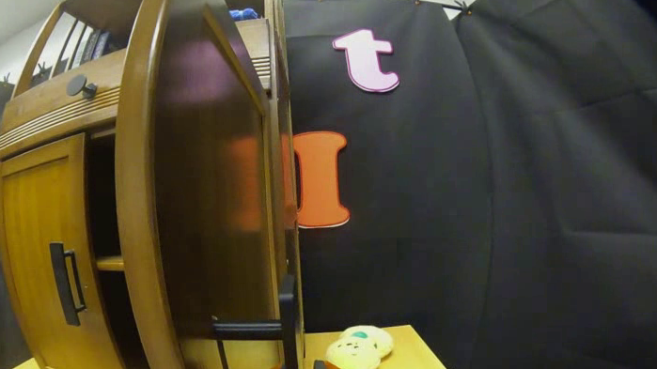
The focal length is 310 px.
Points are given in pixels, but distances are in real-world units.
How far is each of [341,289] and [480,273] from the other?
559 mm

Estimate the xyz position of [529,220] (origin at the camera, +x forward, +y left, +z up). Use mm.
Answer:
(915, -747, -106)

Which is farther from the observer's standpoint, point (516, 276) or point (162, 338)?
point (516, 276)

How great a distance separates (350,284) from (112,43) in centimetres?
118.3

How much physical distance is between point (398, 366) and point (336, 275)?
420 millimetres

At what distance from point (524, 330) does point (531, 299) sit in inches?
5.33

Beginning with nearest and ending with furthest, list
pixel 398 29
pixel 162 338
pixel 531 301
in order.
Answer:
pixel 162 338 → pixel 531 301 → pixel 398 29

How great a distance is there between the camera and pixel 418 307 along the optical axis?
955mm

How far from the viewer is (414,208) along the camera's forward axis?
1.007 meters

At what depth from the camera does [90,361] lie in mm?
302

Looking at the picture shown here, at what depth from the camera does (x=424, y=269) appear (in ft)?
3.203

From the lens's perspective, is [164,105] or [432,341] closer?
[164,105]

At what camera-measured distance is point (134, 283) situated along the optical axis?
0.293 feet

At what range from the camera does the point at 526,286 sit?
86.4cm

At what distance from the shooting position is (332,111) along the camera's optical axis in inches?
40.22

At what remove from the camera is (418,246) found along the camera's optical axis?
38.84 inches

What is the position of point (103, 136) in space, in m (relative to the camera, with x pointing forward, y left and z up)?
(0.379, 0.353, 0.109)
